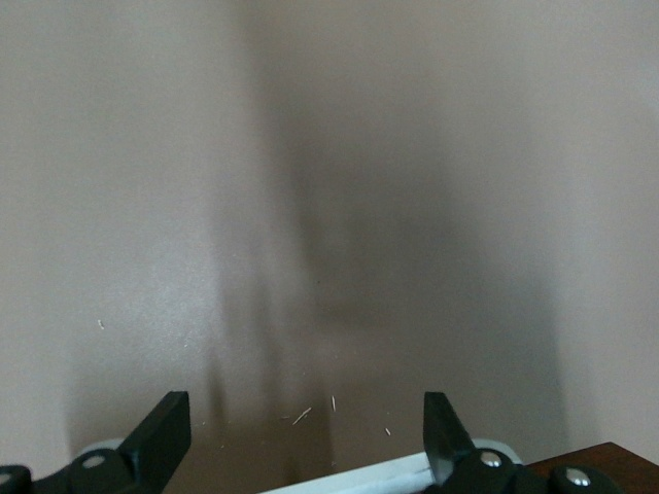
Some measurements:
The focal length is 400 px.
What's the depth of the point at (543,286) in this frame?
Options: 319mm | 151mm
319mm
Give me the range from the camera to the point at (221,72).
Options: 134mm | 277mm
277mm
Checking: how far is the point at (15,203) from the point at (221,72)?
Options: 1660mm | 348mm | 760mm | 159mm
159mm
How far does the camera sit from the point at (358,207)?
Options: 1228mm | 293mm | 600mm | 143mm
293mm
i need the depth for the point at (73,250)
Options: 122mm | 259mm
259mm
